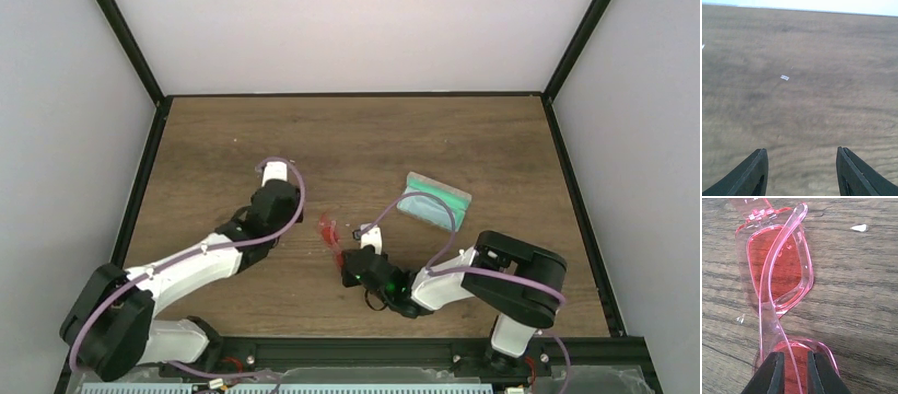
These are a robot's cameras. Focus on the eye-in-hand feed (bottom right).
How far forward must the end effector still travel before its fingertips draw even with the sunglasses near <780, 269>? 2.5 in
